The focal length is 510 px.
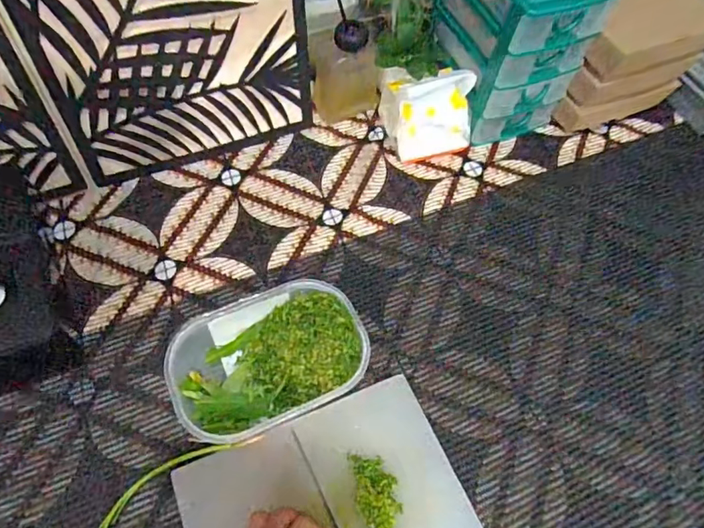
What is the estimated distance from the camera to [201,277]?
1.963ft

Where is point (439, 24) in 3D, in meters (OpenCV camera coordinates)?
(0.122, -0.336, 0.723)

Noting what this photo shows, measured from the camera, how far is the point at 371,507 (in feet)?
1.53

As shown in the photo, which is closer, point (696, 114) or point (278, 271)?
point (278, 271)

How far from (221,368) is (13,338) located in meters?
0.22

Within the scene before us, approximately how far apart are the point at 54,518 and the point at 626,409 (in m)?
0.57

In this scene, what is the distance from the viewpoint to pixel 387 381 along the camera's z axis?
538mm

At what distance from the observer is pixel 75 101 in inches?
22.56

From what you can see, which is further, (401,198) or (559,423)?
(401,198)

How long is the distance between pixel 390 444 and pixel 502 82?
17.78 inches

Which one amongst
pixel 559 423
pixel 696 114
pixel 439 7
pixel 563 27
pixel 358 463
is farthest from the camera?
pixel 696 114

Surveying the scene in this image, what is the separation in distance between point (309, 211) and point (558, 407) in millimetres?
367

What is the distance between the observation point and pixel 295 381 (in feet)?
1.67

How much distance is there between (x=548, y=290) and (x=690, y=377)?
174mm

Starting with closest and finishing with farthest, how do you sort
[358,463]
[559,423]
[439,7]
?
[358,463], [559,423], [439,7]

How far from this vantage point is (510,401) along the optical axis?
21.47 inches

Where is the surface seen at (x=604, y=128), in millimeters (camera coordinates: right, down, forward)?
(375, -202, 773)

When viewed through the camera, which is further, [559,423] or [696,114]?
[696,114]

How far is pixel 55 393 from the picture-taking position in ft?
1.71

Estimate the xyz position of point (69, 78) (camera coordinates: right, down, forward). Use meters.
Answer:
(-0.309, -0.202, 0.551)

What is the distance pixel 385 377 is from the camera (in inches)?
21.50

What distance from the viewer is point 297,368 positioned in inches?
20.15

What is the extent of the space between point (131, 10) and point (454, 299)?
18.51 inches
